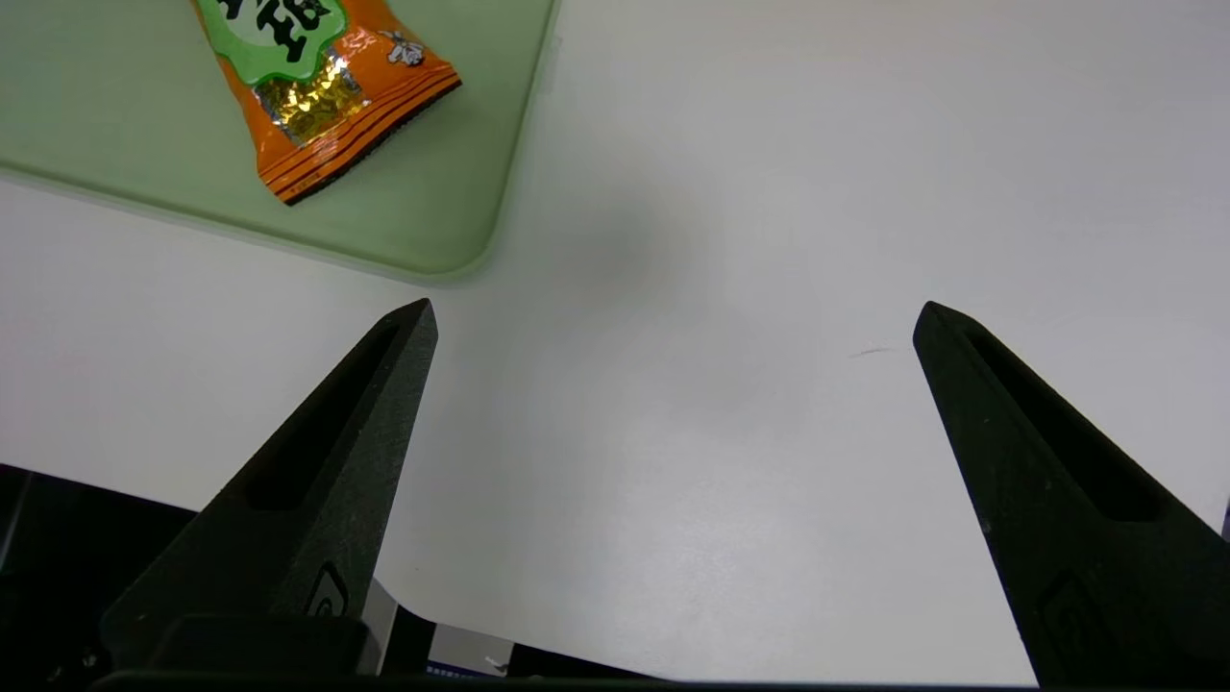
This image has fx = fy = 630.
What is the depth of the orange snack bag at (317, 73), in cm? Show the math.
True span: about 8.7 cm
Edges: (240, 103), (415, 37)
Span in pixels = sqrt((415 - 240)^2 + (103 - 37)^2) = 187 px
Depth = focal length * true span / span in pixels = 630 * 8.7 / 187 = 29.3 cm
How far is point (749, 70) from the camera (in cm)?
32.7
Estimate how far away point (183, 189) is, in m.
0.318
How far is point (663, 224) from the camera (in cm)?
32.3
